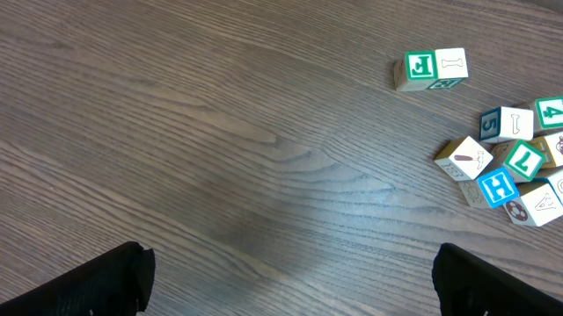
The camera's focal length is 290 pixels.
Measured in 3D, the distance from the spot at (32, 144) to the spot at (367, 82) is 0.37m.
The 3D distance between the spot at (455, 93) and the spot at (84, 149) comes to 0.40m.
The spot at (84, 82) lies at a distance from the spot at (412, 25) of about 0.37m.
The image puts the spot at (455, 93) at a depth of 0.30m.
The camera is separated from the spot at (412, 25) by 0.32m.
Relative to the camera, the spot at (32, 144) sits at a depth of 0.30m.
